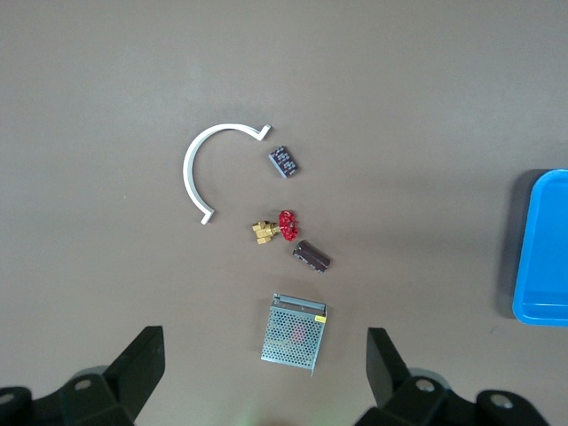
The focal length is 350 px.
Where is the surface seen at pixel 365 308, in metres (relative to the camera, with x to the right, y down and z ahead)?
(0.143, 0.167, 0.628)

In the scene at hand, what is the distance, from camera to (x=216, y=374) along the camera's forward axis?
68.2cm

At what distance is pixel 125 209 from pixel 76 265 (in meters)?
0.155

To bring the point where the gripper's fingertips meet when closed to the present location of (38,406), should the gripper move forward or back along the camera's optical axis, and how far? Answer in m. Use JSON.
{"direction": "back", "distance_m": 0.062}

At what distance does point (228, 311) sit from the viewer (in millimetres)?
650

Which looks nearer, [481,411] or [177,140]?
[481,411]

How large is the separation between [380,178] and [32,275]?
2.228 ft

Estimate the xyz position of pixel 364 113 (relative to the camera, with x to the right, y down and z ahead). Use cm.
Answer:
(12.5, -16.7, 55.4)

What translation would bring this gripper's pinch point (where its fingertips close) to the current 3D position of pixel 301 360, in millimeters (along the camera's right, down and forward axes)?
(37, 199, 457)

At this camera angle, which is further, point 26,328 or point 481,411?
point 26,328

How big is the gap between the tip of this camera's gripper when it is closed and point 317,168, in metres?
0.443

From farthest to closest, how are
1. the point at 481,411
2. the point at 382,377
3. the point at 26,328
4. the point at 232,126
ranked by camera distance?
1. the point at 26,328
2. the point at 232,126
3. the point at 382,377
4. the point at 481,411

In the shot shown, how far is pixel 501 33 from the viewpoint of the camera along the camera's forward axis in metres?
0.515

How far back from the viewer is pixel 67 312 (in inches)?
26.52

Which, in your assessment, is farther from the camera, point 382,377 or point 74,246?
point 74,246

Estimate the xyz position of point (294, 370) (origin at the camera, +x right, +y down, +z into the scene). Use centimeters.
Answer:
(1.4, 29.9, 66.7)

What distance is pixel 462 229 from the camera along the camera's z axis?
1.916ft

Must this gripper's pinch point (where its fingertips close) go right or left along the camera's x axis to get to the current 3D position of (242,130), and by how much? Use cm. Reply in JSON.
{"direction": "left", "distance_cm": 6.0}

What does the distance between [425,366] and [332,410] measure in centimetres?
20.2

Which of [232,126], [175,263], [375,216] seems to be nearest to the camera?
[232,126]

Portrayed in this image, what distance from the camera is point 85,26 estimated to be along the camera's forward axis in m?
0.555

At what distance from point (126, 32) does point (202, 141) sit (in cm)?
21.0

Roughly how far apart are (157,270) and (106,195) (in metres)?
0.163

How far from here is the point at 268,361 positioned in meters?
0.667

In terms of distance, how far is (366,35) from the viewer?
1.736 feet

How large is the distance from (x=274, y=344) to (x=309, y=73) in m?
0.469

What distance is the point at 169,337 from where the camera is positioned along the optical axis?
671 millimetres
